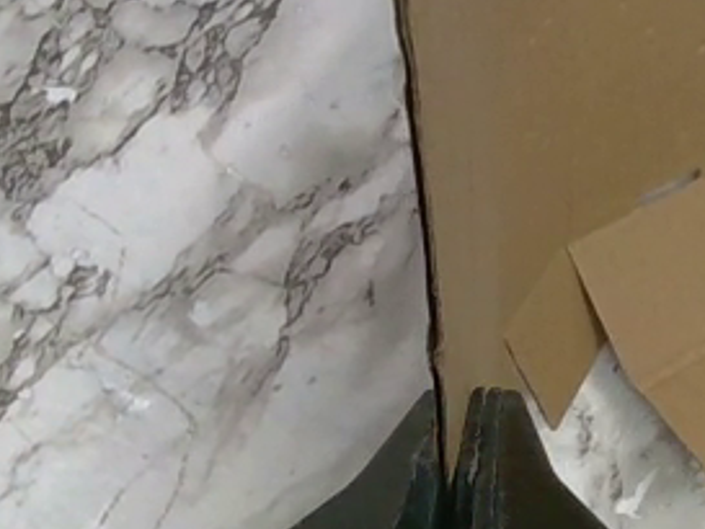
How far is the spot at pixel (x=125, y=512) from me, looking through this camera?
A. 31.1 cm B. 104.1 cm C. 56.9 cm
A
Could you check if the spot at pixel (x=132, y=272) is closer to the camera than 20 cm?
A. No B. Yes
A
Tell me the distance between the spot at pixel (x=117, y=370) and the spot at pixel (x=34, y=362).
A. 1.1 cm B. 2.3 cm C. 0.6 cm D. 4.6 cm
B
